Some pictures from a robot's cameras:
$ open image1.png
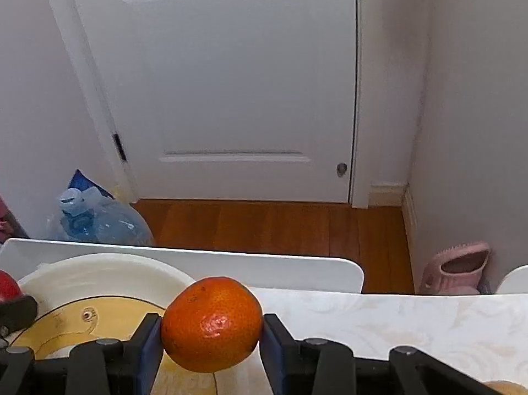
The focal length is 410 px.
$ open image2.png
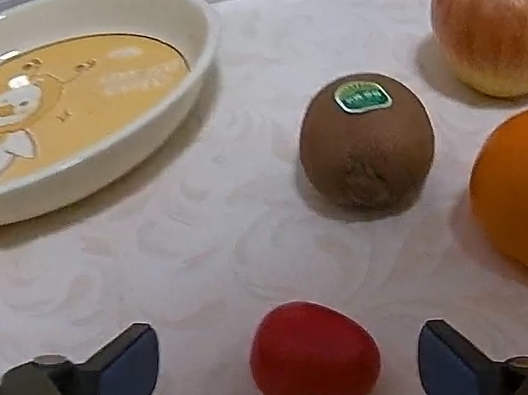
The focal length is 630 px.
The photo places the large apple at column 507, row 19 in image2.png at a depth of 9.1 inches.
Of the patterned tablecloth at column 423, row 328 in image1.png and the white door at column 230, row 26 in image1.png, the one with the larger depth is the white door.
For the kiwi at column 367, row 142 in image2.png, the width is 1.9 inches.
